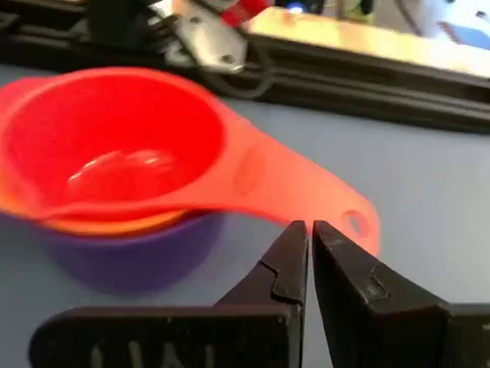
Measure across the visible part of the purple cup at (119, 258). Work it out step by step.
Actual size ≈ 6.5 cm
Edges: (60, 264), (211, 249)
Size in pixels = √((211 - 60)² + (264 - 249)²) = 152 px
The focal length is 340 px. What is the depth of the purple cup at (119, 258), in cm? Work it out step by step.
Distance = focal length × actual size / size in pixels = 340 × 6.5 / 152 = 14.5 cm
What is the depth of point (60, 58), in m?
0.216
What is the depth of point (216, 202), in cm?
10.9
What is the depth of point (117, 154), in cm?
15.1
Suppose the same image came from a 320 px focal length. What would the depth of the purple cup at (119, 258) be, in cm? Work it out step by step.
Distance = focal length × actual size / size in pixels = 320 × 6.5 / 152 = 13.7 cm
